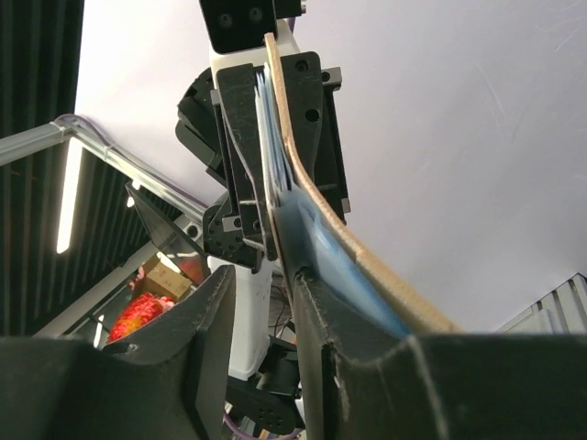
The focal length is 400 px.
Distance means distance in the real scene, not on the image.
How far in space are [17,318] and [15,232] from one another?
1061 mm

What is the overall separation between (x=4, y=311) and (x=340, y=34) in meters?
3.559

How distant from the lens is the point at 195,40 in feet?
2.071

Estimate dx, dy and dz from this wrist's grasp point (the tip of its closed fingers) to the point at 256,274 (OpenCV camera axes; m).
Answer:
(-0.024, 0.033, 0.234)

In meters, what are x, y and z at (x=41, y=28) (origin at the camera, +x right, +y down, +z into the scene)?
(-1.290, -0.981, 1.952)

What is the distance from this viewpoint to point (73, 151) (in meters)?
2.664

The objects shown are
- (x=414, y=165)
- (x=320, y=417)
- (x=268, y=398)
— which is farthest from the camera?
(x=414, y=165)

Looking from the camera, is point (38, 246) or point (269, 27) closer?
point (269, 27)

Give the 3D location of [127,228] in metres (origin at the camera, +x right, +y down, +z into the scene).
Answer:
(-1.805, 0.095, 4.194)

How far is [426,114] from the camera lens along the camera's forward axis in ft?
1.898

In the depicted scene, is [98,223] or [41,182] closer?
[41,182]

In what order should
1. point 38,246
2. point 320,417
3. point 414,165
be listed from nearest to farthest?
point 320,417 < point 414,165 < point 38,246

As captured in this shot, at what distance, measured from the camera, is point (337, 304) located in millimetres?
101

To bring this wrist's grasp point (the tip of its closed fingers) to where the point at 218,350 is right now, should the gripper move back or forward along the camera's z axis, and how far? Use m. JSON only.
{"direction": "back", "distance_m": 0.054}

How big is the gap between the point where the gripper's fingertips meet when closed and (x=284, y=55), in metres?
0.131

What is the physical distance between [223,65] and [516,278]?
2.010ft

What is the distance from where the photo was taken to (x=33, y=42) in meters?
1.946

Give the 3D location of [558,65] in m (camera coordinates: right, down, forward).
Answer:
(0.323, -0.189, 0.502)

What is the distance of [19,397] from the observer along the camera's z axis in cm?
3.0

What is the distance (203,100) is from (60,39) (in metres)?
2.325

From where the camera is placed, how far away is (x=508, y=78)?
52.5cm

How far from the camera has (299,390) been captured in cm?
47.0

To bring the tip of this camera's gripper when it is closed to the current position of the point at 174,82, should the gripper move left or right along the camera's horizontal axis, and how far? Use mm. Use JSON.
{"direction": "left", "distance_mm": 195}

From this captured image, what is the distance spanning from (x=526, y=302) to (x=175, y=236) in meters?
0.600

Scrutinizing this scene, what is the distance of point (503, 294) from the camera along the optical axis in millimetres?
681

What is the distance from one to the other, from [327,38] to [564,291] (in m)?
0.521
